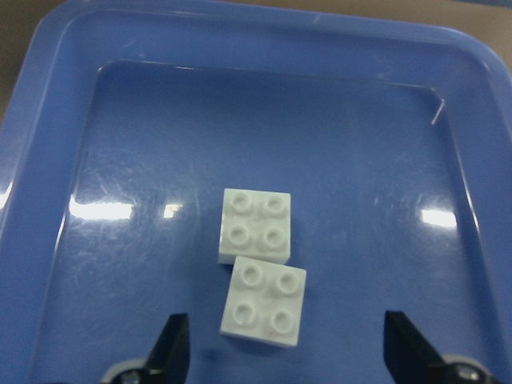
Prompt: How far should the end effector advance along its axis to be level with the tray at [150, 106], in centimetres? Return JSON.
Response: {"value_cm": 7}

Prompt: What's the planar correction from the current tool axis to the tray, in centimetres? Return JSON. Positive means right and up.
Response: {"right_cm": -7, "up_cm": 10}

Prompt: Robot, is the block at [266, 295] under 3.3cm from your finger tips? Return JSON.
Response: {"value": true}

